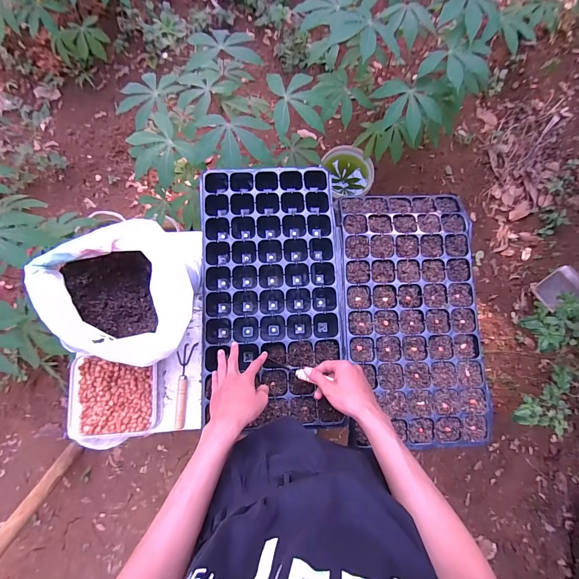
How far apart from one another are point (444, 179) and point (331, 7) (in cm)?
80.7

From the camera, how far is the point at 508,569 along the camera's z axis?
1.447 meters

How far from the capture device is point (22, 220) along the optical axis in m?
0.942

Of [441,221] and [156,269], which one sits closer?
[156,269]

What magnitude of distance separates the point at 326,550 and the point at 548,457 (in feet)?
5.707

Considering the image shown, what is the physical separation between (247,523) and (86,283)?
48.2cm

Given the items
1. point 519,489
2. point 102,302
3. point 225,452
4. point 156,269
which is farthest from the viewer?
point 519,489

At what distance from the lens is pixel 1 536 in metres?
1.004

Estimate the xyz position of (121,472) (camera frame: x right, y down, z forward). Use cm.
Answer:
(-65.7, 72.2, 134.2)

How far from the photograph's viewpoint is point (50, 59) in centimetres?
159.0

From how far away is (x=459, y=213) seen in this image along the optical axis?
705 mm

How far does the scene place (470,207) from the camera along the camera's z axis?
1531mm

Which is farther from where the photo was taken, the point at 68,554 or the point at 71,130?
the point at 71,130

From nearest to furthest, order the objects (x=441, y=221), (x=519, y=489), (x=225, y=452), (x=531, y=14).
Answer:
1. (x=225, y=452)
2. (x=441, y=221)
3. (x=531, y=14)
4. (x=519, y=489)

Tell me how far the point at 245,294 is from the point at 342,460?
14.55 inches

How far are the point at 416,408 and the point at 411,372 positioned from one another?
6.9 cm

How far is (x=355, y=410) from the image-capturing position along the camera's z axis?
487 mm

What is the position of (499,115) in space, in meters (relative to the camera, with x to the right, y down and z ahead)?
(0.976, -0.805, 1.518)

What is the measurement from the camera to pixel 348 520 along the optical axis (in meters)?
0.340

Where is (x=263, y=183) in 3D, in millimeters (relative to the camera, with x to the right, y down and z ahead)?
(-54, -228, 736)

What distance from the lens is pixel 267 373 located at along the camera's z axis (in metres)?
0.637

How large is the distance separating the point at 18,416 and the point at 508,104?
8.090ft

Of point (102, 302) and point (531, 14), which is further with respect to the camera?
point (531, 14)
